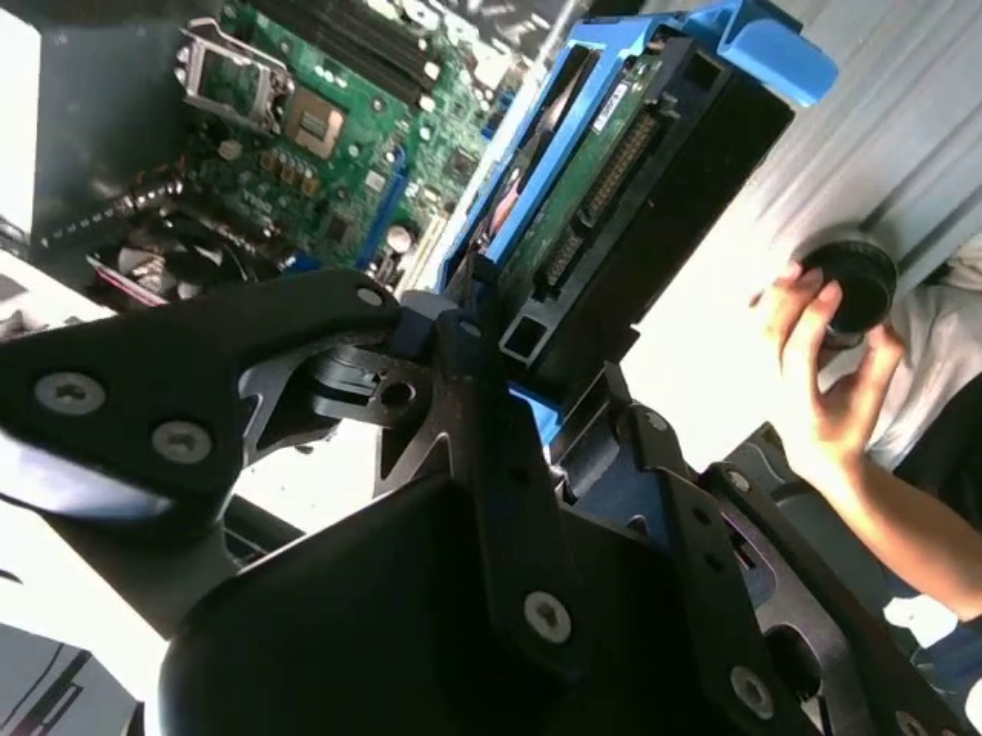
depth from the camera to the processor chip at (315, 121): 443 millimetres
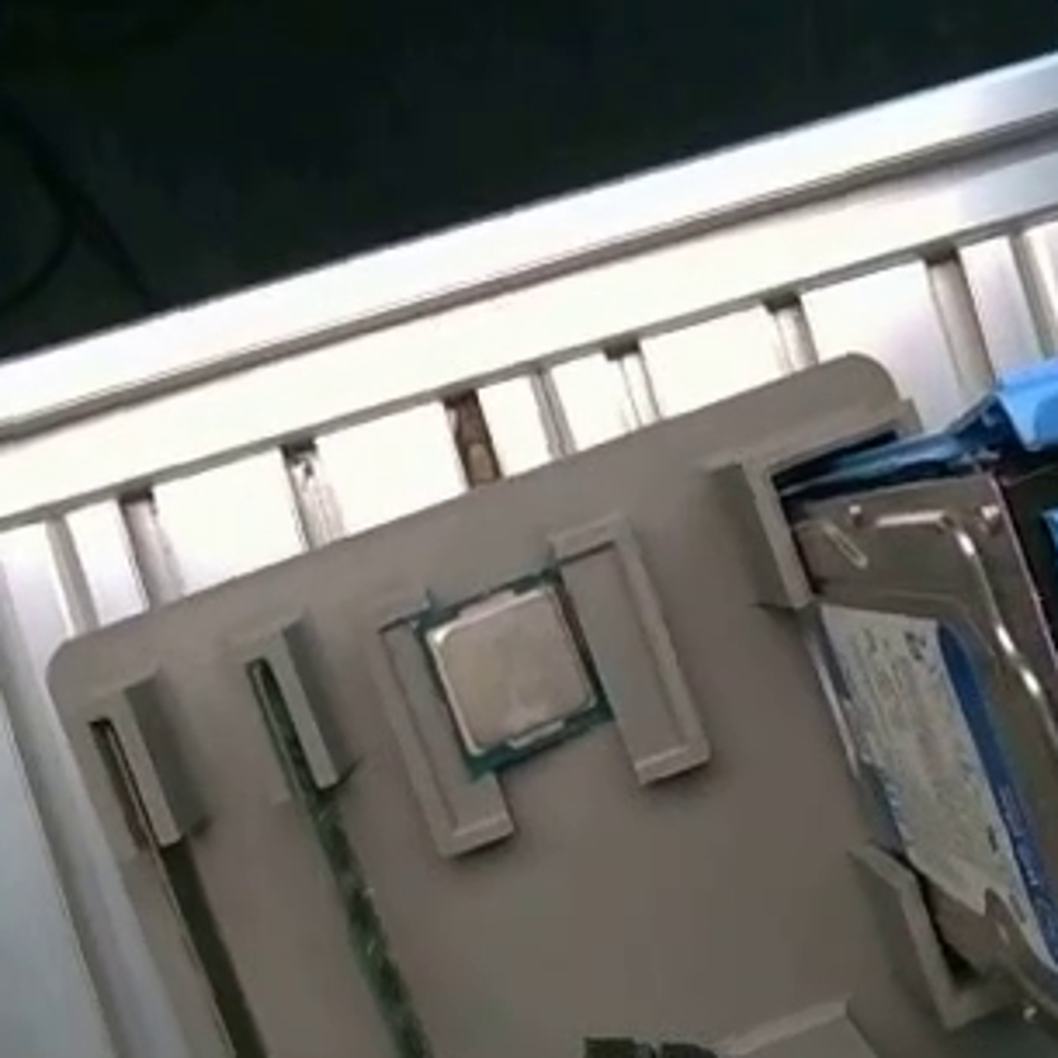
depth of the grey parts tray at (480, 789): 306 millimetres
